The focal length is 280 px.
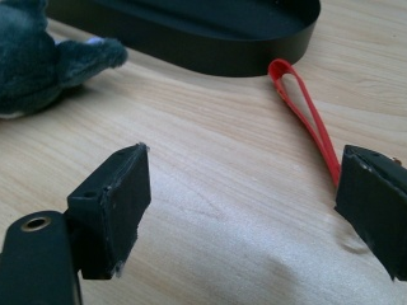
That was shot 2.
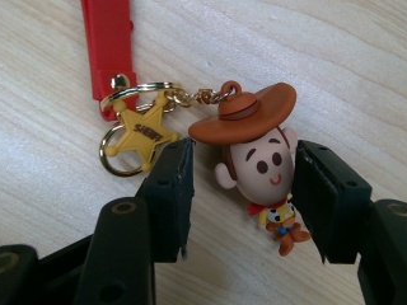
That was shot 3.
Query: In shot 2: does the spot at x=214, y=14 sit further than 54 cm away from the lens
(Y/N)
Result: N
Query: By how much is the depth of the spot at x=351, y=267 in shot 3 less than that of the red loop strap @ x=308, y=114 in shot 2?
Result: 5.1 cm
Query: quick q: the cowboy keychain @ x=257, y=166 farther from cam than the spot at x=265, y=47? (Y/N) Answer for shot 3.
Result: N
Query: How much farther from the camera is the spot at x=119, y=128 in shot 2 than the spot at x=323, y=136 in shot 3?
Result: 4.5 cm
